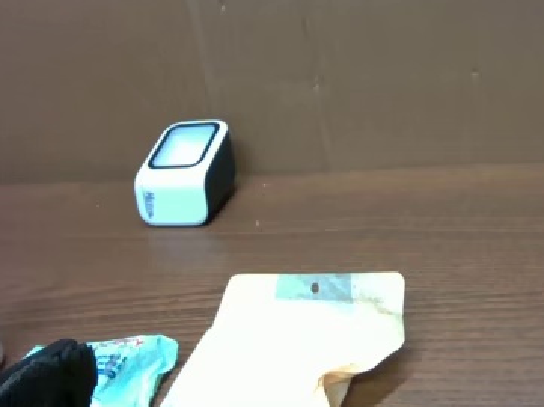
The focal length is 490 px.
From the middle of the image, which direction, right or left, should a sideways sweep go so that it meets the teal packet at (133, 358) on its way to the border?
left
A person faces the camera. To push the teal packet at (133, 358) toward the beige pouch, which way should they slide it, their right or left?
left
